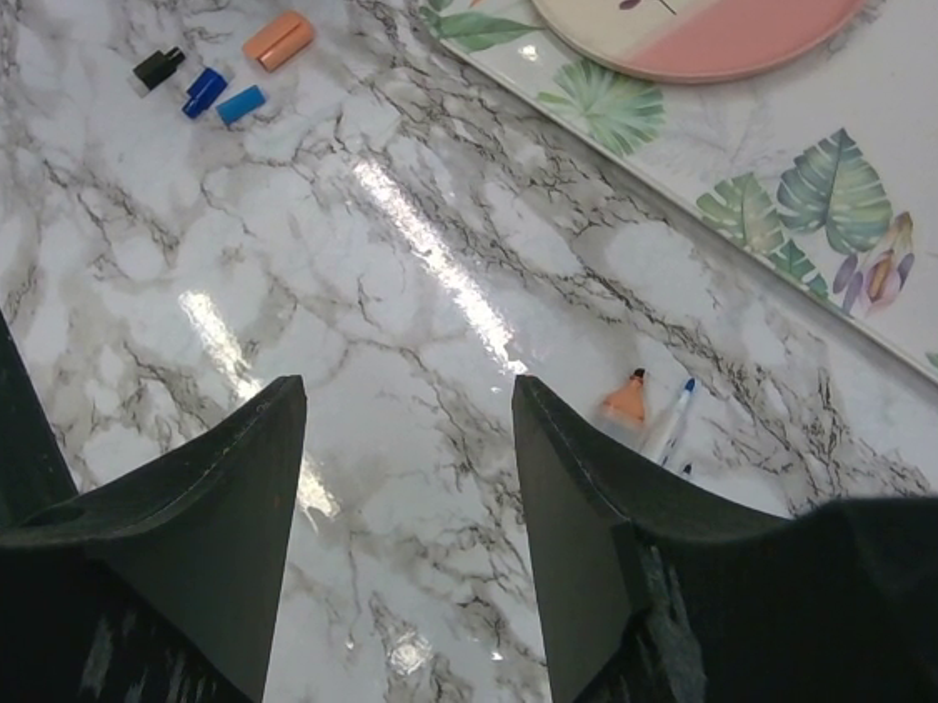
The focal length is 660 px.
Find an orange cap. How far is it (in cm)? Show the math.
Pixel: (284, 37)
Endpoints: (252, 61), (307, 20)
Span in pixels = sqrt((307 - 252)^2 + (61 - 20)^2) = 69 px
Actual span ≈ 4.4 cm
Depth = focal length * actual span / span in pixels = 660 * 4.4 / 69 = 42.1 cm
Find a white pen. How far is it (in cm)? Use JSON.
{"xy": [660, 443], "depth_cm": 31.4}
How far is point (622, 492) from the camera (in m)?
0.08
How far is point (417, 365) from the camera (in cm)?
35.4
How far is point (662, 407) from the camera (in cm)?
32.8
